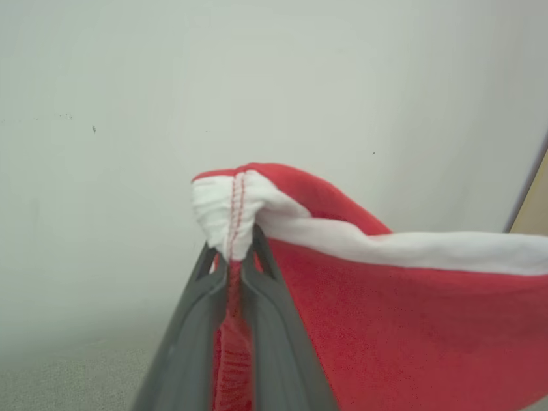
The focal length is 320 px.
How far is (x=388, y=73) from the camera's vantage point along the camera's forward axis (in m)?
0.660

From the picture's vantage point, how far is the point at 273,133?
1.826 feet

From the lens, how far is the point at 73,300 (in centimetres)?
45.9

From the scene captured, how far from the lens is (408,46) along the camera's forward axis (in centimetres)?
66.5

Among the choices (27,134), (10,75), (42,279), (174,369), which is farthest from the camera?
(42,279)

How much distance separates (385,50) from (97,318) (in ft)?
2.352

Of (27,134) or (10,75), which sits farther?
(27,134)

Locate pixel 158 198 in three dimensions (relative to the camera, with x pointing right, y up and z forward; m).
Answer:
(-0.181, 0.010, 0.479)

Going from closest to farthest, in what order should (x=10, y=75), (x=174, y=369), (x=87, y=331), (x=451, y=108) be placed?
(x=174, y=369) < (x=10, y=75) < (x=87, y=331) < (x=451, y=108)

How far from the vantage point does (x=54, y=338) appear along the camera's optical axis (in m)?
0.462

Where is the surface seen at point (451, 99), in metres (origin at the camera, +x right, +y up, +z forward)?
(0.417, 0.253, 0.801)

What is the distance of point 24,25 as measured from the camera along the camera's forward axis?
0.313 meters

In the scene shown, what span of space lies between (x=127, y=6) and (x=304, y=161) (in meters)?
0.385

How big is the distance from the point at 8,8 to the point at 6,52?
0.156ft

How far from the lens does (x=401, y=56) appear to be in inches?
26.11

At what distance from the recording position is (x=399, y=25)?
631 mm

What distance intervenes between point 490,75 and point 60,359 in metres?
1.071

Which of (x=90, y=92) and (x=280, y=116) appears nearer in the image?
(x=90, y=92)

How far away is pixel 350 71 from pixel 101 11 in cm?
42.9

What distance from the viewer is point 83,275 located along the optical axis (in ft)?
1.486

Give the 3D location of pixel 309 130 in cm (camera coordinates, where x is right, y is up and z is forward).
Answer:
(6.2, 13.9, 59.8)

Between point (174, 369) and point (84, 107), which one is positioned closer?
point (174, 369)

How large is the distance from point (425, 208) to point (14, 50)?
947 millimetres
